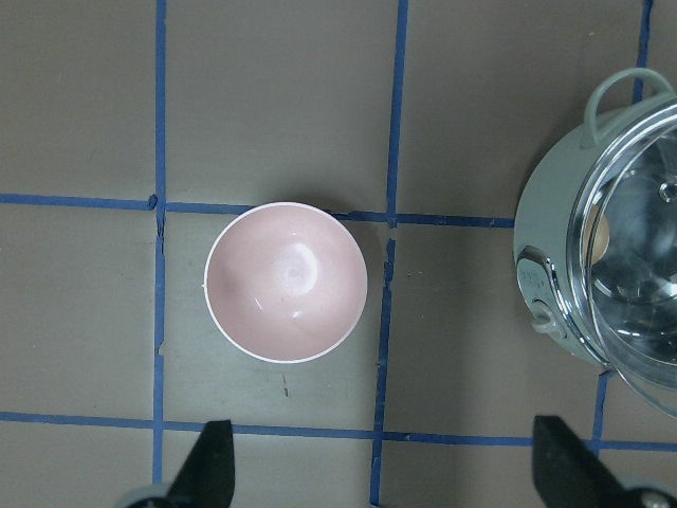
> Does the end effector need a leftward or rightward shift to align with the pot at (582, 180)? Answer in a sentence.
I'd say right.
> What's the left-right, up-down, front-back correction to get the jaws on the bowl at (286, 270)? Answer in a sentence.
Travel 7.0 cm to the left, 0.5 cm up and 35.1 cm forward.
> What's the distance to the pot from the camera position? Tell me briefly.
Estimated at 38.0 cm.
> How far above or below the gripper's pointing line is the pot in the wrist camera image? Tell me briefly.
Estimate: 9.2 cm up.
